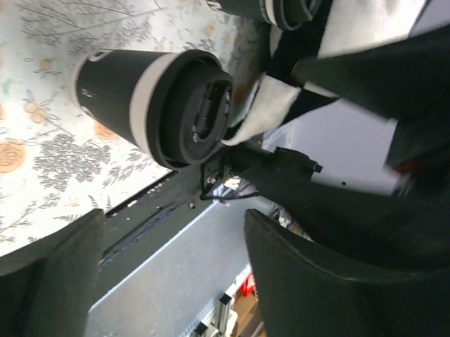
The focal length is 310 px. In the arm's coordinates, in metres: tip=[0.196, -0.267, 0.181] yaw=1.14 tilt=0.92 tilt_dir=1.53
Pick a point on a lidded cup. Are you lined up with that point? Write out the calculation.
Lidded cup: pixel (158, 106)
Going straight down, the gripper lands at: (12, 123)
Offset right in the picture ≈ 0.047 m
Offset up in the picture ≈ 0.028 m
Picture right, in the arm's axes = (cos(yaw), sin(yaw)) = (cos(1.14), sin(1.14)) = (0.418, 0.909)
Picture up, in the arm's axes = (-sin(yaw), cos(yaw)) = (-0.909, 0.418)
Move = offset right * picture right + offset up * picture up = 0.047 * (0.418, 0.909) + 0.028 * (-0.909, 0.418) = (-0.006, 0.054) m
Target = tip + move = (0.196, -0.267) + (-0.006, 0.054) = (0.190, -0.213) m
Length of the move = sqrt((-0.006)^2 + 0.054^2) = 0.054 m
Lined up (within 0.02 m)? 0.054 >= 0.02, so no
